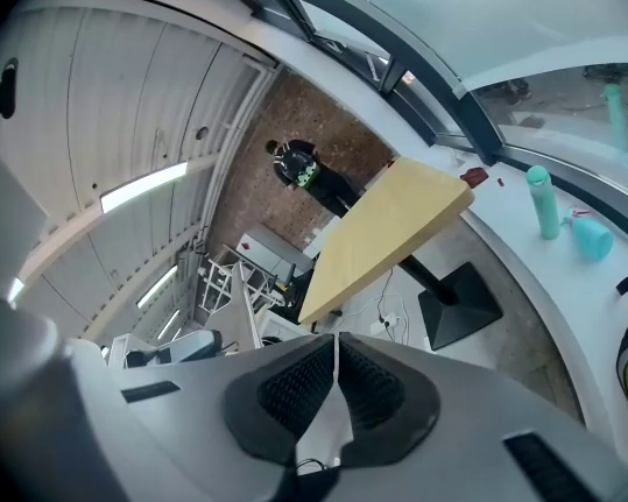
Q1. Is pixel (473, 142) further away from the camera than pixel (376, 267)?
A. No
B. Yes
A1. B.

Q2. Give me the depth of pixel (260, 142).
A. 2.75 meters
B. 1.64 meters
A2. A.

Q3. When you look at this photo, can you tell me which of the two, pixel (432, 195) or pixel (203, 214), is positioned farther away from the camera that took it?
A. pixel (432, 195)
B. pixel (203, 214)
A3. B.

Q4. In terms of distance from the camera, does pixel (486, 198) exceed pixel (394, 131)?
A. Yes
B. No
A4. B.

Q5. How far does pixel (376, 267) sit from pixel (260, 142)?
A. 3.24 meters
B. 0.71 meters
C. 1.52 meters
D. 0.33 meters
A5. A.

